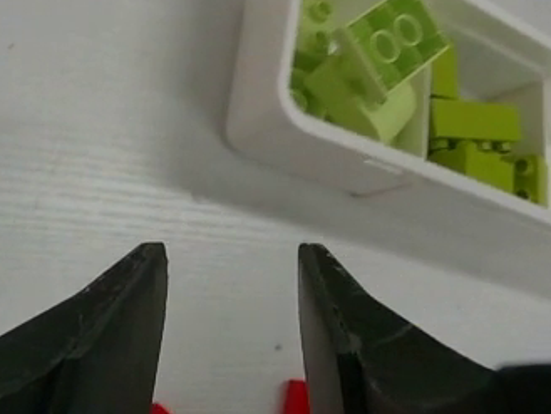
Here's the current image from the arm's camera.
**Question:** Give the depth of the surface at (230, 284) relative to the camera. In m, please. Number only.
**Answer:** 0.276

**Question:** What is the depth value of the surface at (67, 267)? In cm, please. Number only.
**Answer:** 24.0

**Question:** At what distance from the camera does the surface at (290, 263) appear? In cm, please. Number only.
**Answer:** 29.4

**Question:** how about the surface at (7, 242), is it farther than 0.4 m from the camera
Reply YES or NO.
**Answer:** NO.

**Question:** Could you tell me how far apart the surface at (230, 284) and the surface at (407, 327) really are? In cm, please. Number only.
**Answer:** 18.4

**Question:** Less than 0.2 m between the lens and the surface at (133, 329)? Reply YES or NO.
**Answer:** YES.

